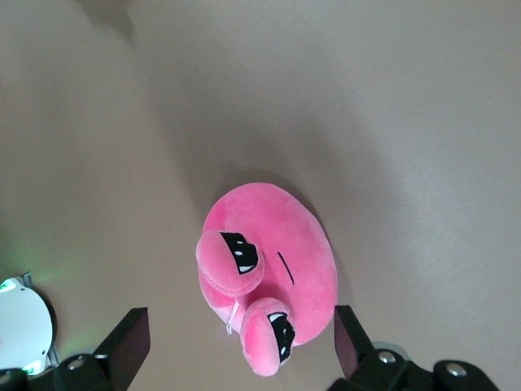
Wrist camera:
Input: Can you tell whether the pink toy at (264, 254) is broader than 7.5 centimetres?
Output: Yes.
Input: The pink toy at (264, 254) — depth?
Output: About 289 millimetres.
